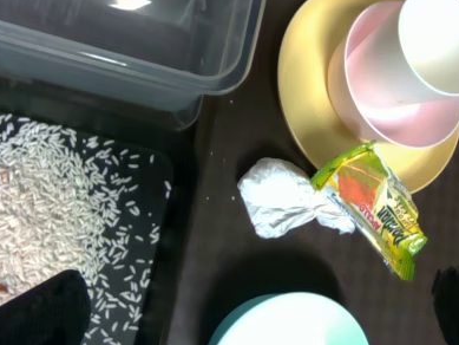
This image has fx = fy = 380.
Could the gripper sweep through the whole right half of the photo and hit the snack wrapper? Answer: Yes.
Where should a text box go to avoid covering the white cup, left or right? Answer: Left.
